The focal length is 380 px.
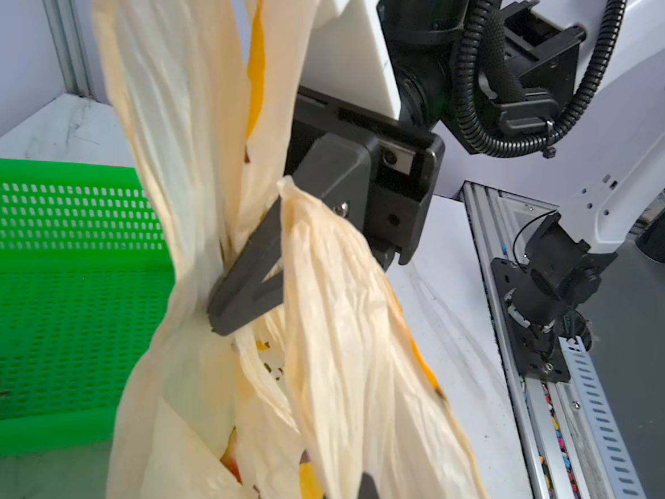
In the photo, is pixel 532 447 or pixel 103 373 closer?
pixel 103 373

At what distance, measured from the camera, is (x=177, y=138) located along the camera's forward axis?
9.8cm

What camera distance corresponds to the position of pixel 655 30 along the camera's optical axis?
23.4 centimetres

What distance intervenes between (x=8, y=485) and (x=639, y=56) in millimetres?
522

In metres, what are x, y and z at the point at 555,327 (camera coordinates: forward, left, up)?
(0.506, -0.307, -0.101)

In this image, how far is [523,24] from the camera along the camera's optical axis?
0.791 feet

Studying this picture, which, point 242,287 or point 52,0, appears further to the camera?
point 52,0

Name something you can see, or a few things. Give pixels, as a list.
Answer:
- red fruit [231, 451]

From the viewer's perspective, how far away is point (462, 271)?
57.9 centimetres

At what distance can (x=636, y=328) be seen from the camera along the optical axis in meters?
0.570

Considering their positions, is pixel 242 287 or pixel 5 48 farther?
pixel 5 48

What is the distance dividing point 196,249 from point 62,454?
1.007 ft

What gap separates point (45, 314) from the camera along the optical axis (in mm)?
389

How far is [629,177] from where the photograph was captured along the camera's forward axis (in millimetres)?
366

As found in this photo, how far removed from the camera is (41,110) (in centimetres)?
62.7

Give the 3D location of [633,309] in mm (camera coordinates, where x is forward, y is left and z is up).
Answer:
(601, -498, -93)

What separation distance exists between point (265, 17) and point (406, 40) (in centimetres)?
11.9

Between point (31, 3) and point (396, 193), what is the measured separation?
0.704m
